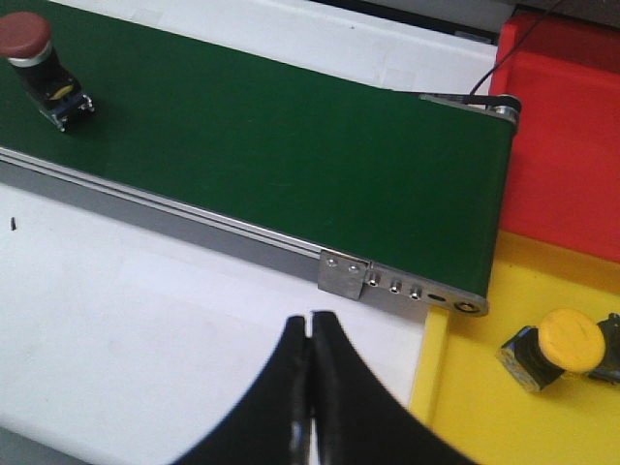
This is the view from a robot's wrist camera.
> Which direction, left or right, is a sideways-moving arm going if it passes over the red-capped button at [24, 29] before the yellow button at [572, 341]?
right
> Moving the red tray at [563, 188] the greatest distance sideways to touch a side border, which border, left or right, would it touch?
left
> Turn this picture through a full turn: is the yellow tray at [466, 397] then on the right or left of it?
right
